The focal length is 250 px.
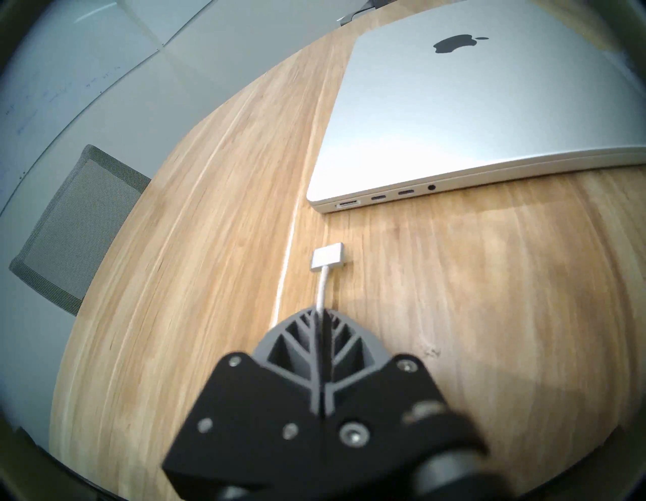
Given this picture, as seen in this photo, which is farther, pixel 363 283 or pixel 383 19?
pixel 383 19

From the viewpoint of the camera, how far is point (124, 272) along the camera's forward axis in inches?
12.51

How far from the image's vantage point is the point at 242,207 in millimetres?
229

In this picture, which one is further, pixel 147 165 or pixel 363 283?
pixel 147 165

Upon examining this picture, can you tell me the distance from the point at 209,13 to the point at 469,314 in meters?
2.661

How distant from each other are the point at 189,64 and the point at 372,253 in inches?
110.63

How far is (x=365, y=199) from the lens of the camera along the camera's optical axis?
0.138 metres

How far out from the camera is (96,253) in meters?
0.606

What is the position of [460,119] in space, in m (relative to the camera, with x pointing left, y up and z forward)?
(-0.078, 0.069, 0.124)

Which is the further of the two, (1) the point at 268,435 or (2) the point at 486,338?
(2) the point at 486,338

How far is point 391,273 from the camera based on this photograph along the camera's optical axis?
0.116 m

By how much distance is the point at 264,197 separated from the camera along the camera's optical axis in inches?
8.55

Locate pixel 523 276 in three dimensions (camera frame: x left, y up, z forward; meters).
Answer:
(-0.080, -0.012, 0.086)

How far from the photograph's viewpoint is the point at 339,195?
0.461 feet

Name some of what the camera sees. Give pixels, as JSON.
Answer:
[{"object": "white charging cable", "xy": [322, 290]}]

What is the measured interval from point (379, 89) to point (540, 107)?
120 mm

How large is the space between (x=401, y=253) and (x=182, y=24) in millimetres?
2759

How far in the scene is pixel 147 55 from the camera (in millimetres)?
1705
